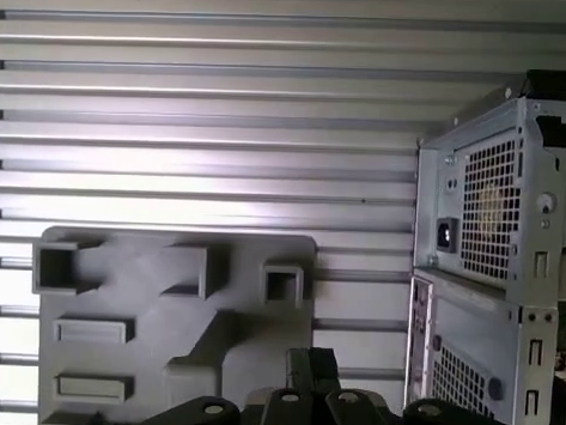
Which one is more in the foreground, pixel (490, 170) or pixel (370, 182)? Pixel (490, 170)
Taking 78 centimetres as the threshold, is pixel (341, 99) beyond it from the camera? No
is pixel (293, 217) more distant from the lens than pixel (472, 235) Yes
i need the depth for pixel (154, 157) 37.5 centimetres
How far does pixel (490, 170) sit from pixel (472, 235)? 4.4 centimetres
